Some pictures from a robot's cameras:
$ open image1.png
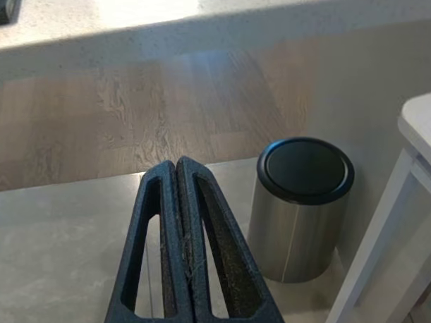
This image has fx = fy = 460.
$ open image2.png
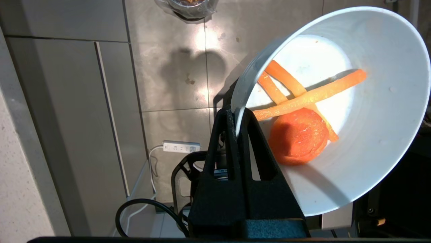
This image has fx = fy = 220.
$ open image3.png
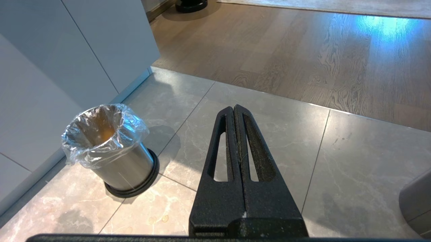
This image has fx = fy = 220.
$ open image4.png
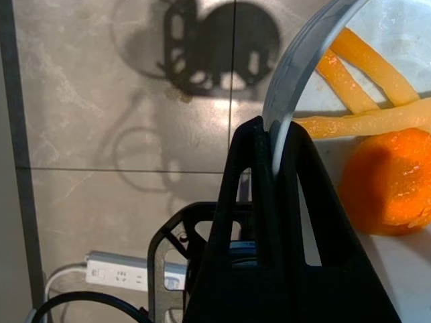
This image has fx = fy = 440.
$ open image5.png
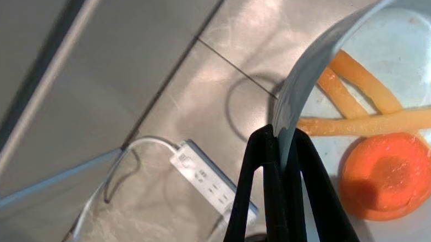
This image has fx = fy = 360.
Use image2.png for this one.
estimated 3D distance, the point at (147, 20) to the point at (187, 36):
0.20 m
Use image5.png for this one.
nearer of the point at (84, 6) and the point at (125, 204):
the point at (84, 6)
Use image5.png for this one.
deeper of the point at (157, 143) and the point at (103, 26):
the point at (157, 143)
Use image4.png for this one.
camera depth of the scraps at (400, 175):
0.20 m
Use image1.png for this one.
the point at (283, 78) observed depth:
1.75 m
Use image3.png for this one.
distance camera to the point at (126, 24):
0.98 m
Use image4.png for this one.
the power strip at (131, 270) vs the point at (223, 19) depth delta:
0.14 m
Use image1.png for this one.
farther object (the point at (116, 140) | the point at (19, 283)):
the point at (116, 140)
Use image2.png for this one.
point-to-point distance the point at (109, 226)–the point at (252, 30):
1.05 m
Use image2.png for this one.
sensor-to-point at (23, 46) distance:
0.39 m
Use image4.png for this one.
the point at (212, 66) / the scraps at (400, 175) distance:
0.61 m
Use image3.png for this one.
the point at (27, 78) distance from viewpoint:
0.73 m
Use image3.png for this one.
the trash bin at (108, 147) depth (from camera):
0.62 m
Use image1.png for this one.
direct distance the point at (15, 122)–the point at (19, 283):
0.69 m
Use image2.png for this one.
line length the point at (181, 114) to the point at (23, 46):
0.86 m
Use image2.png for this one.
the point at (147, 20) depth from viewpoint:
1.06 m
